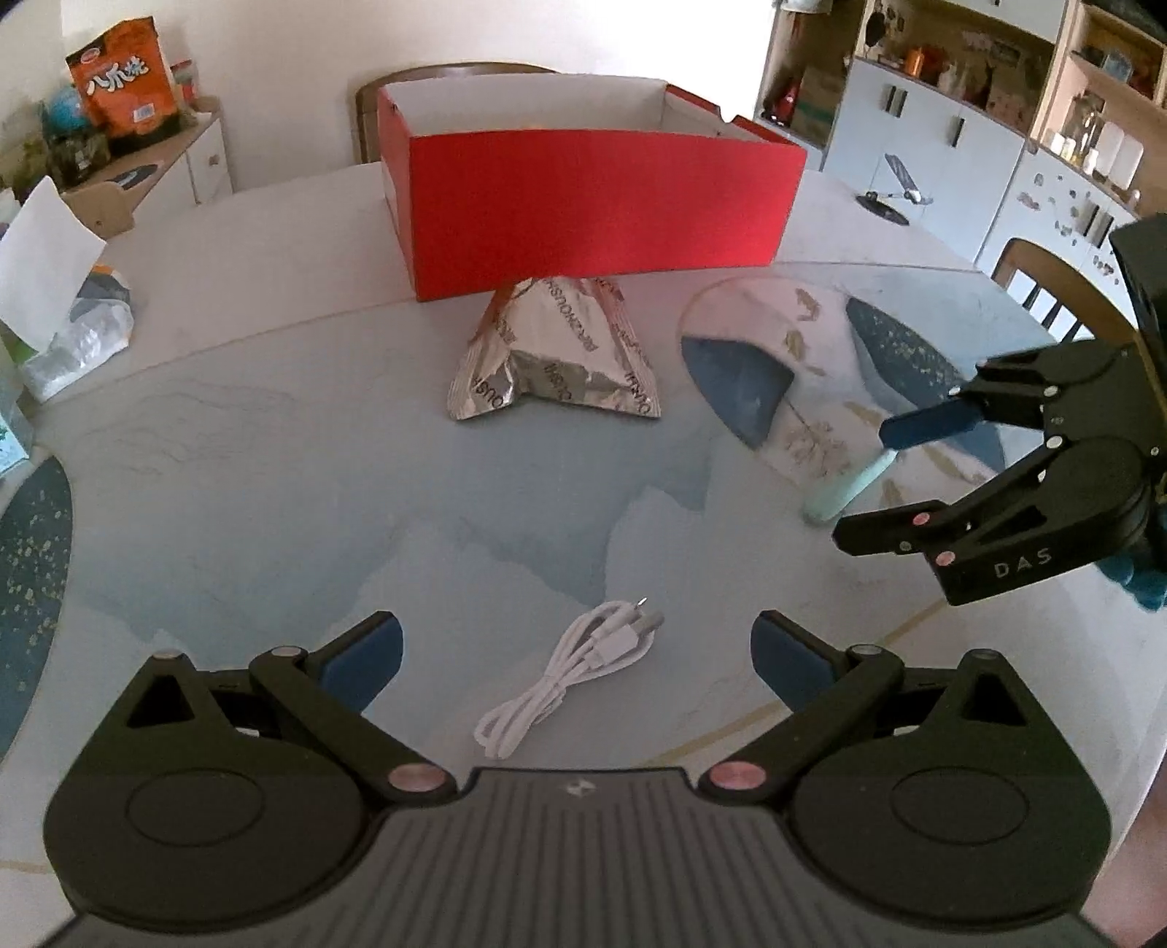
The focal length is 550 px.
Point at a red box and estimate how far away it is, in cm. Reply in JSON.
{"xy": [591, 208], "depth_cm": 30.4}
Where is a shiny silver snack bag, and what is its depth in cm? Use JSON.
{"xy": [557, 350], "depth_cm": 24.9}
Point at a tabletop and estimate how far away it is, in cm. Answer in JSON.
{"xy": [291, 475], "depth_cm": 22.5}
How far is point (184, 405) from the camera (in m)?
0.246
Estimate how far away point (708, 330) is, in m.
0.326
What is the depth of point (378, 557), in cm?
20.4
